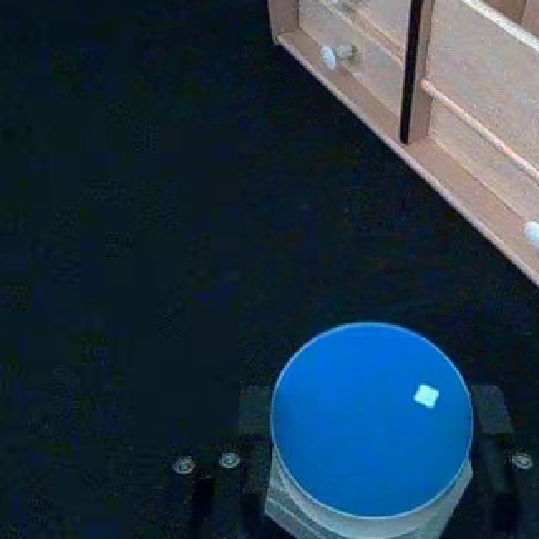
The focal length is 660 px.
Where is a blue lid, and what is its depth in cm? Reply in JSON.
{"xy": [372, 420], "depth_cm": 15.2}
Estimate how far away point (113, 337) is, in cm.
24.8
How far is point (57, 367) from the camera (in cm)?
24.0
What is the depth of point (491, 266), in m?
0.268
